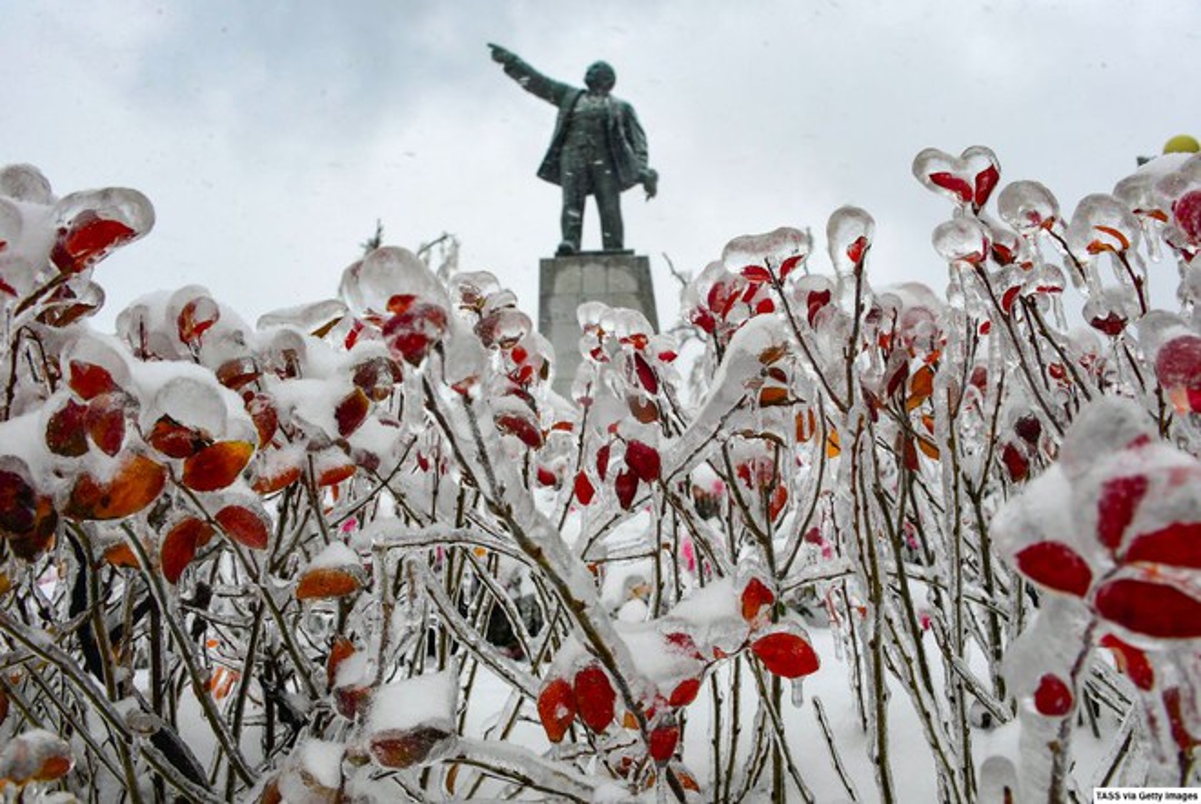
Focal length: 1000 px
Looking at this photo, what's the depth of the ice coating on leaf seen at (390, 281), in cm? No need to be exact. Digits only. Answer: 35
How long does the ice coating on leaf seen at (390, 281) measure from end to end, in cm? No need to be exact. Digits only. Answer: 4
Give the true size of the orange leaf seen at (117, 490) along its longest axis. I need it in cm. No need to be exact. Digits only. Answer: 4
Need the farther of the red leaf seen at (1056, 568) and the orange leaf seen at (117, 490) from the camera. Answer: orange leaf
